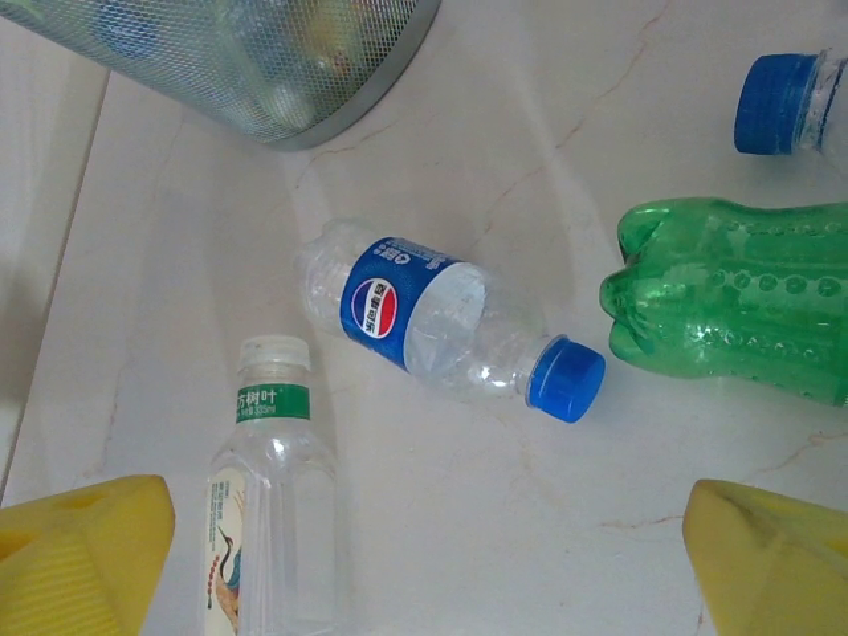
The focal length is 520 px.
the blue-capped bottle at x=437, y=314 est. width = 5.5 centimeters
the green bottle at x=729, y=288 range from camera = 15.2 centimeters
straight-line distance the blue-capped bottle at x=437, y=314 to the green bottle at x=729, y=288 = 10.4 centimeters
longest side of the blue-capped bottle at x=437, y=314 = 15.0 centimeters
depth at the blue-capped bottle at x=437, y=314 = 21.2 centimeters
